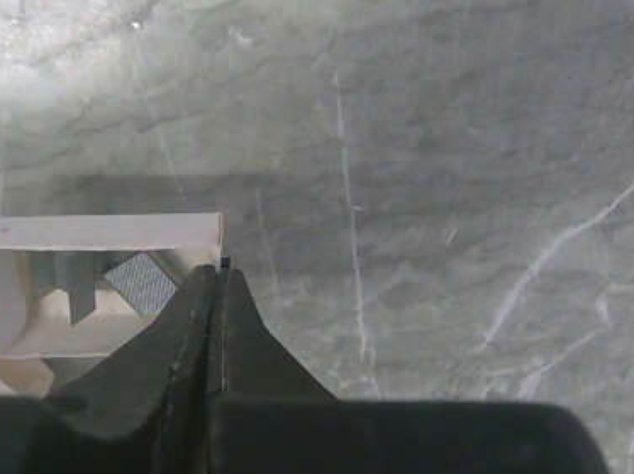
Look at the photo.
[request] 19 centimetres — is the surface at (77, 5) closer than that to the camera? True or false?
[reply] True.
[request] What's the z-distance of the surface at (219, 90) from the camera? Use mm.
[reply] Around 151 millimetres.
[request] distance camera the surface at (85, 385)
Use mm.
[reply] Around 81 millimetres.
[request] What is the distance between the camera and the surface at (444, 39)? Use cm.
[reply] Around 14.9 centimetres.
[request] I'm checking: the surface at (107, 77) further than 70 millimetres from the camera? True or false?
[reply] True.
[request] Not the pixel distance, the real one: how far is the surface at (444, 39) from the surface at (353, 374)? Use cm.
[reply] Around 10.5 centimetres.
